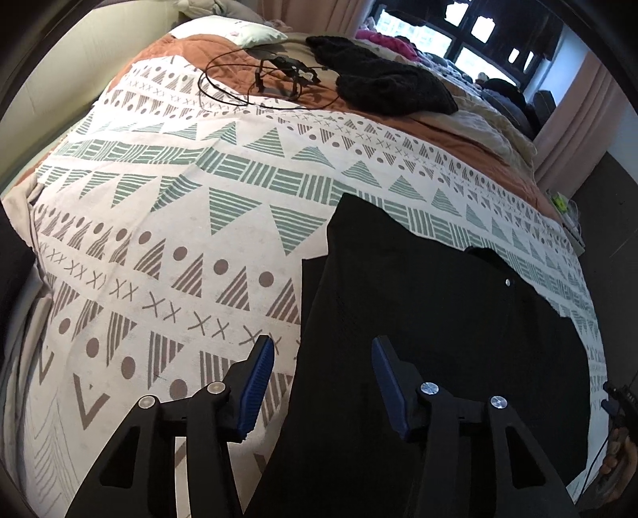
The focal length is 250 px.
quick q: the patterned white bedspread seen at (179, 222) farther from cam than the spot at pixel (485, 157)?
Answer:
no
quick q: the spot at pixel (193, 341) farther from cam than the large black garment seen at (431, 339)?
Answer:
no
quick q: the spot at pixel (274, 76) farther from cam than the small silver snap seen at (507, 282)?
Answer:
yes
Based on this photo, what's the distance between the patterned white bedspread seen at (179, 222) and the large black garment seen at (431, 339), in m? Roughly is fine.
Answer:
It's about 0.28 meters.
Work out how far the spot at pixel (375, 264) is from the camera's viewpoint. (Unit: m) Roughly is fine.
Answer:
Around 0.23 meters.
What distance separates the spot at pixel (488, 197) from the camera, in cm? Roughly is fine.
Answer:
Looks like 48 centimeters.
